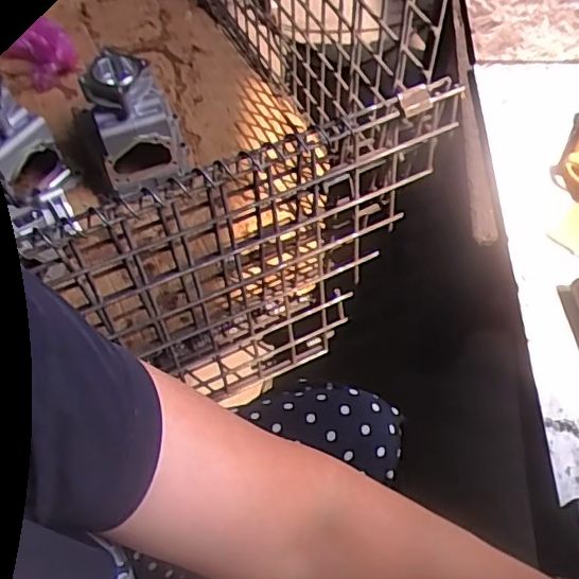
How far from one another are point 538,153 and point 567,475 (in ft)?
1.172

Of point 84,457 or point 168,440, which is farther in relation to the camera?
point 168,440

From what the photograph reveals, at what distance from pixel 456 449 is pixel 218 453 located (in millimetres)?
899

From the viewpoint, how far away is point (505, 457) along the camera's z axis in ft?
3.496

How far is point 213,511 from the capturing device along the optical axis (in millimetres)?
279

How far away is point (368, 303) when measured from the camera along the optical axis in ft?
3.213

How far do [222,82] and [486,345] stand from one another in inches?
26.94

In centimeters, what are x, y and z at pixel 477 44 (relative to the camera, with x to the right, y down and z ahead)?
(24.6, -32.0, 79.7)

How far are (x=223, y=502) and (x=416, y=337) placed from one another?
30.31 inches

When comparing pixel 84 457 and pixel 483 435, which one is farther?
pixel 483 435

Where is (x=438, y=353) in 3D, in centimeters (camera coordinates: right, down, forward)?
(24.9, 10.7, 102.0)

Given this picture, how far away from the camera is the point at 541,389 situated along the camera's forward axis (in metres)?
0.528

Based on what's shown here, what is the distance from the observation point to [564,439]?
0.506 m

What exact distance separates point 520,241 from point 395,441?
0.237 meters

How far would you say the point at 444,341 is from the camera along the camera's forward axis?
100.1 cm

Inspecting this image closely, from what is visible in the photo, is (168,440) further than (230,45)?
No

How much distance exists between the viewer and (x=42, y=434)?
0.737ft

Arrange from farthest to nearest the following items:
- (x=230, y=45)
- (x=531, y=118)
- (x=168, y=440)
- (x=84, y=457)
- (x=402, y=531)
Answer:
(x=230, y=45)
(x=531, y=118)
(x=402, y=531)
(x=168, y=440)
(x=84, y=457)

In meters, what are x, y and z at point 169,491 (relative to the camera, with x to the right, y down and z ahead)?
(-0.052, 0.088, 0.266)

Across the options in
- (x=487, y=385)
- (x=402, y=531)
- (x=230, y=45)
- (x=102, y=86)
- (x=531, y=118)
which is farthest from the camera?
(x=230, y=45)

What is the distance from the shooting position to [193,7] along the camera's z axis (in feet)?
4.108

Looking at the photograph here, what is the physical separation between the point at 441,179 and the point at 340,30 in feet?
0.878

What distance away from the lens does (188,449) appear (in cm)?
27.5
